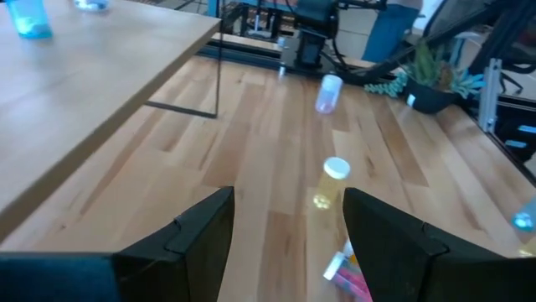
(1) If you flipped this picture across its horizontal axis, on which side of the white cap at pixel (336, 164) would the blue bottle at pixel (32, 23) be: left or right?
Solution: Left
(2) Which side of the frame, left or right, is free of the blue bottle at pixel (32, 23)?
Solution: Right
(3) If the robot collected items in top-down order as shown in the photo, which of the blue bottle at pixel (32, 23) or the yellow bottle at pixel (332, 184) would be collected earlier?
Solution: The blue bottle
